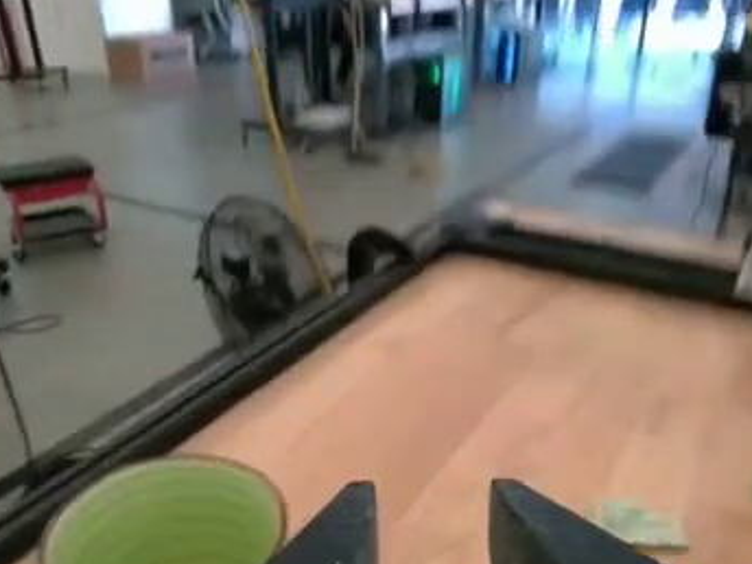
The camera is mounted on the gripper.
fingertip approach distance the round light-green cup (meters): 0.152
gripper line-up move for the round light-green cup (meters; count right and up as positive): -0.089, -0.102
